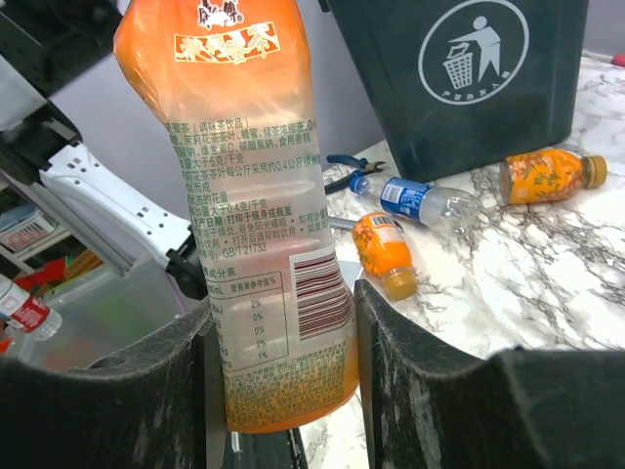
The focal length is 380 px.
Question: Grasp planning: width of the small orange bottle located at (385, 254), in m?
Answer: approx. 0.062 m

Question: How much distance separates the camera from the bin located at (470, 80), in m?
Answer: approx. 0.497 m

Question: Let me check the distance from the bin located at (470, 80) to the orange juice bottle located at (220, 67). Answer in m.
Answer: approx. 0.487 m

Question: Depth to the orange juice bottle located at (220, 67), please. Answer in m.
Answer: approx. 0.097 m

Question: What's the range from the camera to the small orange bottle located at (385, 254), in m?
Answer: approx. 0.492 m

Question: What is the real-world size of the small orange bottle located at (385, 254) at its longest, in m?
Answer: approx. 0.123 m

